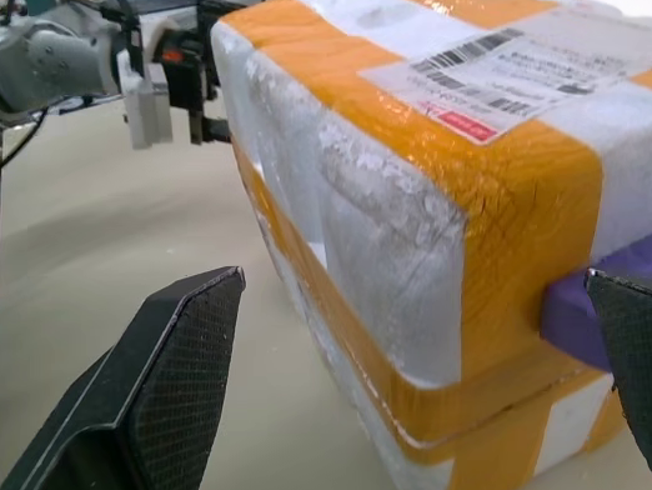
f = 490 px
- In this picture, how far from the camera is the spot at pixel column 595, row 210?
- 11.3cm
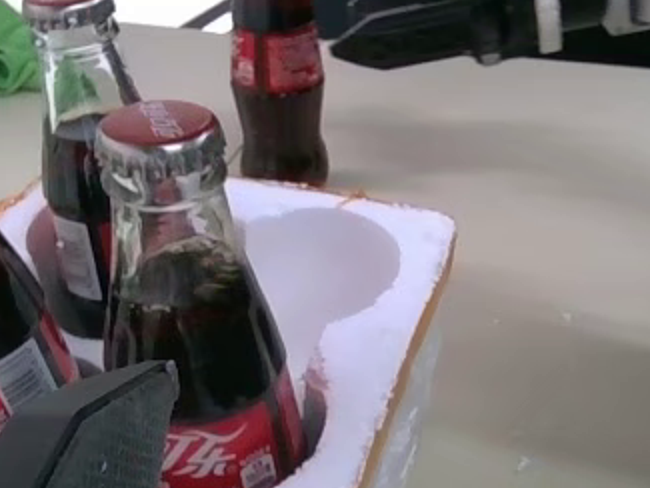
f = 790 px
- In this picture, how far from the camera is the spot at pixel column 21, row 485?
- 6.7cm
